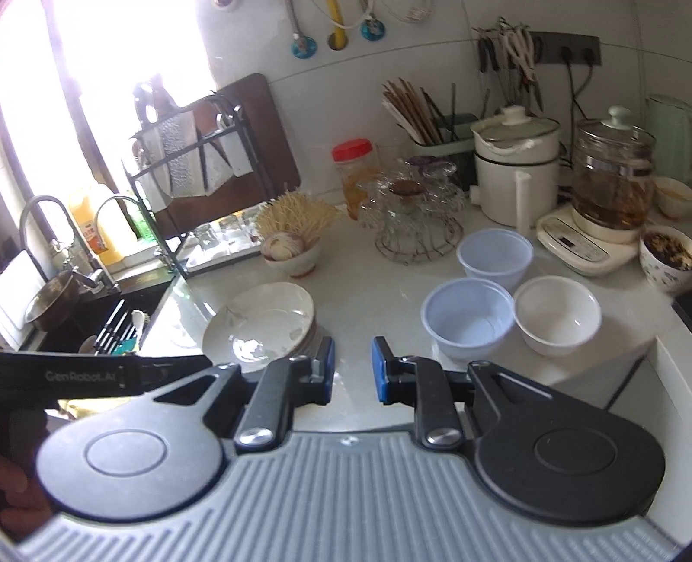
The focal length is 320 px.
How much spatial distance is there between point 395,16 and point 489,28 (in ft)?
0.750

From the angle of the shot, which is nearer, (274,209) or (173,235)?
(274,209)

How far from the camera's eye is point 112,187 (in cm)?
86.5

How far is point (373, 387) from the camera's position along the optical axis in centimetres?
37.8

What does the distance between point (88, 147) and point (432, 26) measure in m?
1.119

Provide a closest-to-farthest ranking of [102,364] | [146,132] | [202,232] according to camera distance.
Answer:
[102,364], [146,132], [202,232]

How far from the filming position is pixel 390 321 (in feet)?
1.519

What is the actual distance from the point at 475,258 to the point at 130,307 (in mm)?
938

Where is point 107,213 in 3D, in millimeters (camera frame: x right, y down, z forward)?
(-815, -175, 831)

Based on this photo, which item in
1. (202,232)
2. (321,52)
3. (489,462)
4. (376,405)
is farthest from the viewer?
(202,232)

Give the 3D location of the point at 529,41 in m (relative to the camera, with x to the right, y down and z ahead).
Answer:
(0.376, -0.475, 0.473)

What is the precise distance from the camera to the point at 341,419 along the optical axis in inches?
13.80

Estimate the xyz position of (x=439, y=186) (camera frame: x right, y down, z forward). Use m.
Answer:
(0.155, -0.141, 0.540)

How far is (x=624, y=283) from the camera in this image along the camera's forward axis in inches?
14.59

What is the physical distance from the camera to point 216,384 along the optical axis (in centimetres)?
7.6

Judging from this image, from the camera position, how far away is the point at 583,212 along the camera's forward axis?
1.409 feet

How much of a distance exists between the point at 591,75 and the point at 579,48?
8.7 cm

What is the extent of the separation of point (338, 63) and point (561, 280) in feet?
2.041

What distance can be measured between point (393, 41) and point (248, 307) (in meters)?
0.637

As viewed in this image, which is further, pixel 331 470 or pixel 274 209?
pixel 274 209

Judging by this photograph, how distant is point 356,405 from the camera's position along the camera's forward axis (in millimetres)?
362

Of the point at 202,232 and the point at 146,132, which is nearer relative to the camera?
the point at 146,132

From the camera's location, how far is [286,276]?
624mm
